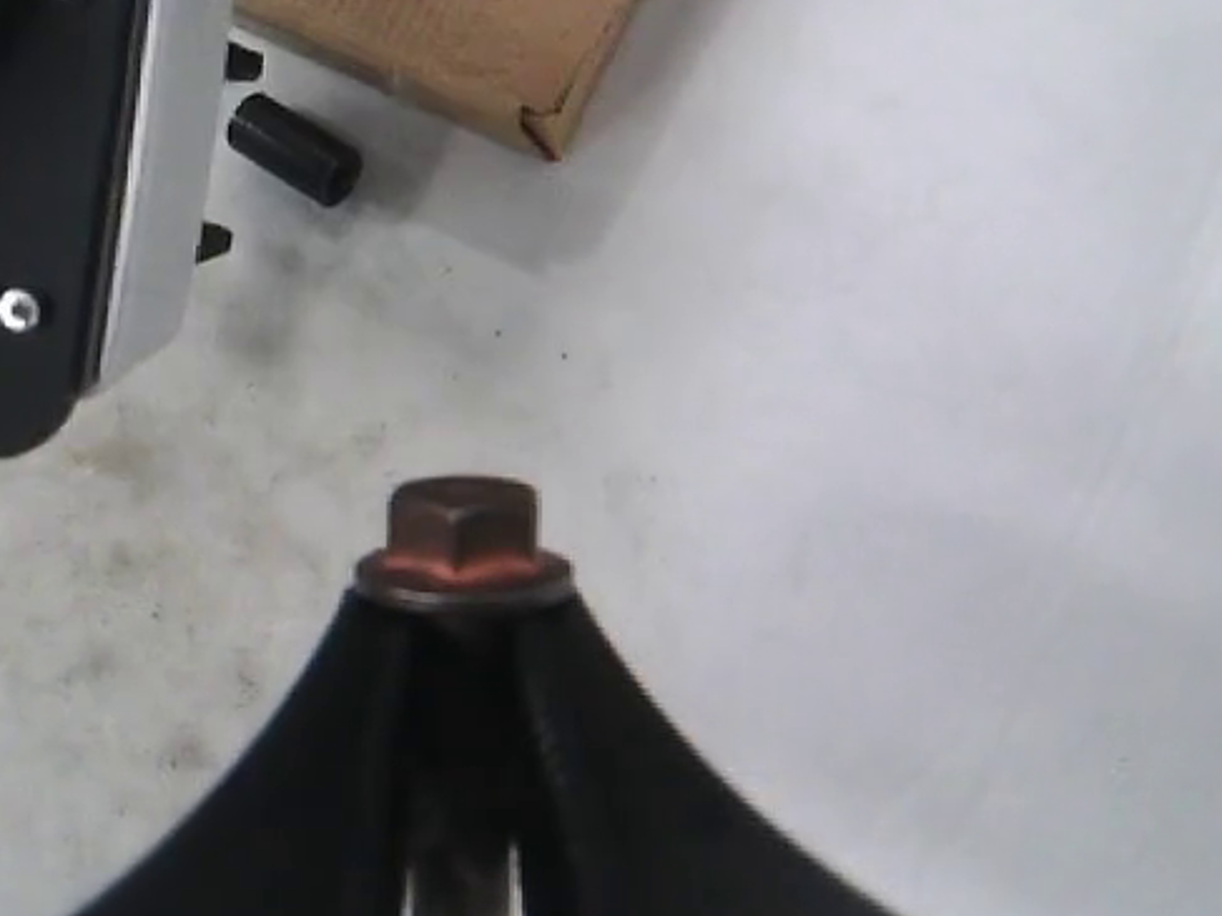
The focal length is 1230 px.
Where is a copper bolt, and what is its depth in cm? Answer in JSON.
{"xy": [462, 548], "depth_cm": 10.6}
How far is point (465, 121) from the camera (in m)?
0.317
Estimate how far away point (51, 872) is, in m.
0.325
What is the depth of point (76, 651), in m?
0.333
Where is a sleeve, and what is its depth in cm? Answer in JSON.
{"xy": [289, 149], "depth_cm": 32.5}
